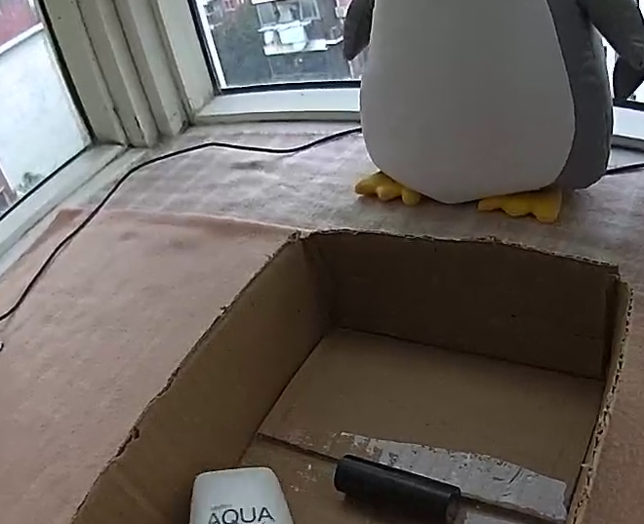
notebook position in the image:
Not visible.
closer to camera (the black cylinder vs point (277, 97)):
The black cylinder.
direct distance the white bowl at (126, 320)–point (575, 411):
Not in view.
